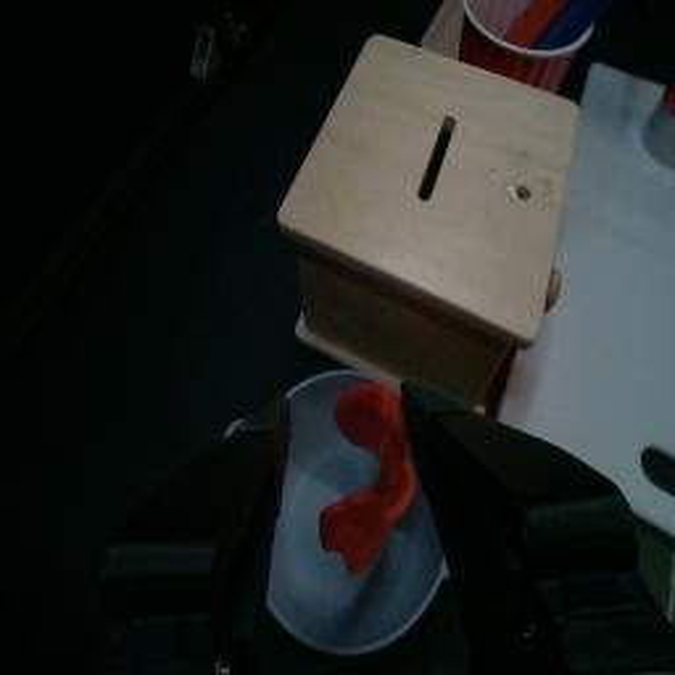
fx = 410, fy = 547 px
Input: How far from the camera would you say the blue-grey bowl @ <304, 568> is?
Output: 29.0 cm
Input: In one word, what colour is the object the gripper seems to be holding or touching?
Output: Red
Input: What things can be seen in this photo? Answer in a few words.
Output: Wooden slotted box, bowl, red object, cup, white board, gripper
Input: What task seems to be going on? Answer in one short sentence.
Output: The gripper seems to be picking up an item from a bowl or placing it there.
